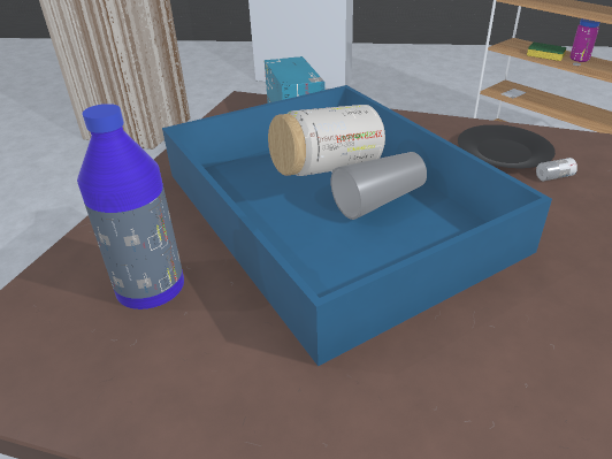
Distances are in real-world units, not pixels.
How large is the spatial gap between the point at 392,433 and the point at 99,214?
313 millimetres

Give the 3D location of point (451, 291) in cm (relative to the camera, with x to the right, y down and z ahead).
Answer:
(15.2, 6.5, 52.3)

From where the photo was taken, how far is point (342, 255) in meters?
0.584

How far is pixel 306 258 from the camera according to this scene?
1.914 ft

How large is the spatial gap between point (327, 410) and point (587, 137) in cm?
66.5

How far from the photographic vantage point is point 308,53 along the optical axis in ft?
8.858

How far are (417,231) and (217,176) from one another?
29.7cm

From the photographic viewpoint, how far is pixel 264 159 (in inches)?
30.46

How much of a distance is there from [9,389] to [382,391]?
32.0 cm

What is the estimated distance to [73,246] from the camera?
2.035 feet

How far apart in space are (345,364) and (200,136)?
408 millimetres

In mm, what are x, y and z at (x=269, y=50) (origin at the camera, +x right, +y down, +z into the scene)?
(-193, -968, 2760)

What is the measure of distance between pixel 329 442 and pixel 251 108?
495 mm

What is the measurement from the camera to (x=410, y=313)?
0.502 meters

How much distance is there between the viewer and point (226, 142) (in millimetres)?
753

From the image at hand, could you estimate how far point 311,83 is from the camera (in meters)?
0.812

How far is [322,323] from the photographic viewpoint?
43.6 cm

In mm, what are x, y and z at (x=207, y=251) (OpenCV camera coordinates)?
(-113, 25, 605)
